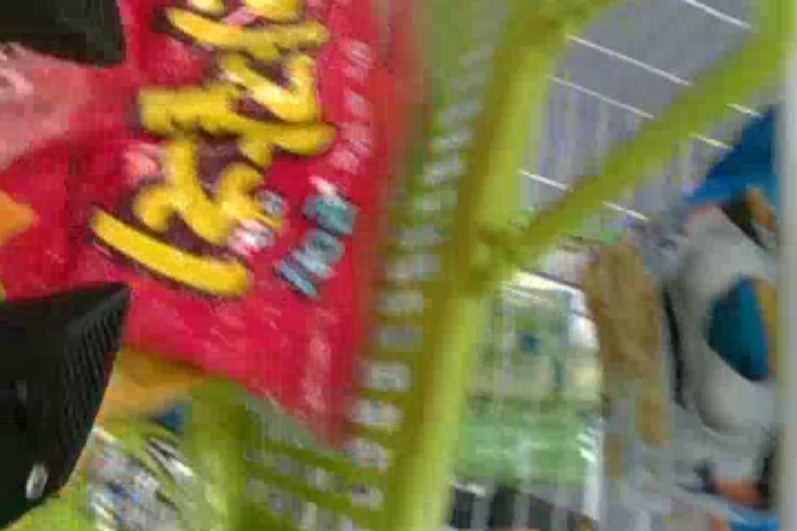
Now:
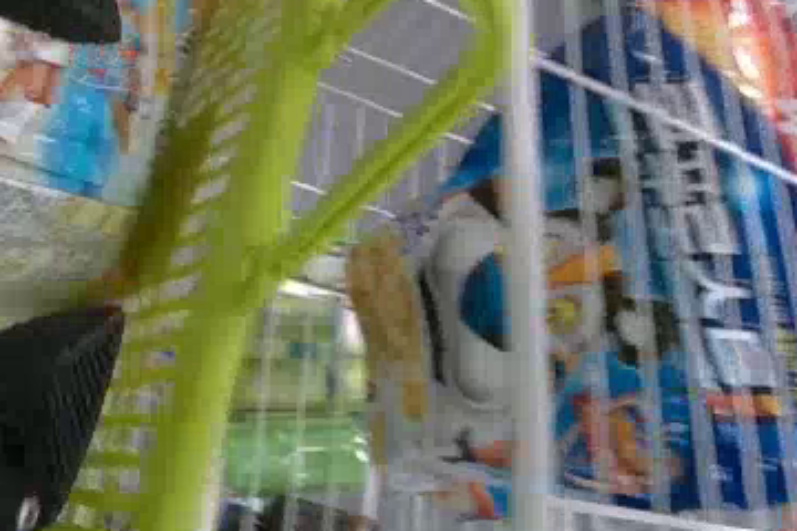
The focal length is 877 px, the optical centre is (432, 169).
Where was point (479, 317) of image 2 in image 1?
[727, 342]
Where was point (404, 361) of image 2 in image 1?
[643, 380]
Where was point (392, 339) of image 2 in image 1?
[630, 353]
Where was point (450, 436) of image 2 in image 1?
[690, 465]
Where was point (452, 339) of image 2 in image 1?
[696, 362]
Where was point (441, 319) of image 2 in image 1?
[685, 340]
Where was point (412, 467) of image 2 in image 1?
[646, 489]
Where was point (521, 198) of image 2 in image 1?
out of view
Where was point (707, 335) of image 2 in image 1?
out of view
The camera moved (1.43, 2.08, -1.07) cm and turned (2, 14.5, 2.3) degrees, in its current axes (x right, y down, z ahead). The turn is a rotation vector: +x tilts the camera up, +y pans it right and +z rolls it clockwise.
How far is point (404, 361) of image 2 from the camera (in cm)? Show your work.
In image 1: (643, 380)
Lens distortion: small
With the camera's turn undone = (643, 380) rotated by (-2, -14.5, -2.3) degrees = (427, 402)
Disparity in y = 402 − 361 = 41 px
Pixels from centre = 402 − 169 = 233 px
Depth = (focal length × move down − pixels from centre × move ahead) / disparity = (877 × 2.08 − 233 × (-1.07)) / 41 = (1824.16 − (-249.31)) / 41 = 2073.47 / 41 = 50.6 cm
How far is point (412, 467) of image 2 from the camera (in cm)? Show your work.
In image 1: (646, 489)
Lens distortion: small
With the camera's turn undone = (646, 489) rotated by (-2, -14.5, -2.3) degrees = (434, 510)
Disparity in y = 510 − 467 = 43 px
Pixels from centre = 510 − 169 = 341 px
Depth = (focal length × move down − pixels from centre × move ahead) / disparity = (877 × 2.08 − 341 × (-1.07)) / 43 = (1824.16 − (-364.87)) / 43 = 2189.03 / 43 = 50.9 cm
